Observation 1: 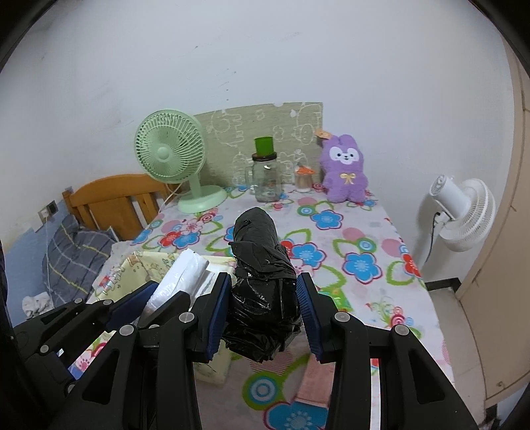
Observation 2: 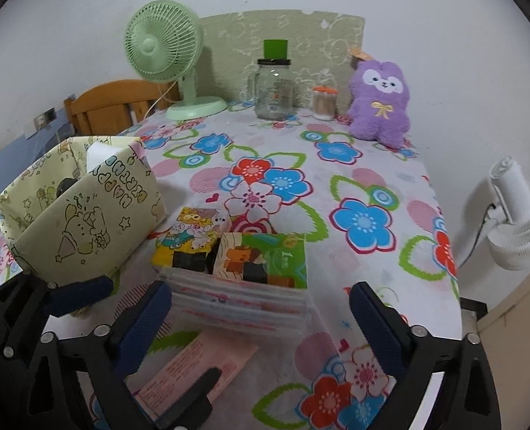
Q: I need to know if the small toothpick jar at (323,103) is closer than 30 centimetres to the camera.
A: No
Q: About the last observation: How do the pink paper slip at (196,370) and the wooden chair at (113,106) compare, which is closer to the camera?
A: The pink paper slip, it seems.
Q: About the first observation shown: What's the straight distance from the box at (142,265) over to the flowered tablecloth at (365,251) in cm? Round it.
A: My estimate is 43 centimetres.
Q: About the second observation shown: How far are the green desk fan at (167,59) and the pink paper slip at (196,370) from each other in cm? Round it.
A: roughly 53 centimetres
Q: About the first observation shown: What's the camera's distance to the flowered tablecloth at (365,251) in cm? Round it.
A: Roughly 39 centimetres from the viewpoint.
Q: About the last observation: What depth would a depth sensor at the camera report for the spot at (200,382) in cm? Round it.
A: 8 centimetres from the camera.
